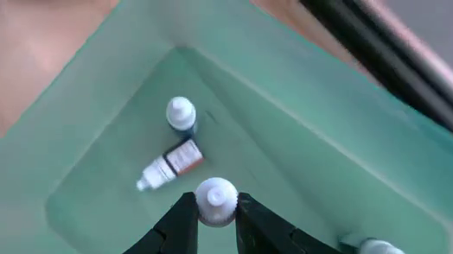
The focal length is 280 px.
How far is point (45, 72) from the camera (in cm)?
21.5
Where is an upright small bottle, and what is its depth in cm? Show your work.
Location: (180, 113)
Opposite edges: (166, 117), (195, 117)
Size in the image = 195 - 166 = 29 px
Physical size ≈ 1.8 cm
Depth = focal length × physical size / size in the image = 280 × 1.8 / 29 = 17.4 cm
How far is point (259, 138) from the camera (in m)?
0.198
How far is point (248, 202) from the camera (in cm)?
9.4
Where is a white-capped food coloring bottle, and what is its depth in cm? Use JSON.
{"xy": [214, 199], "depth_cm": 9.2}
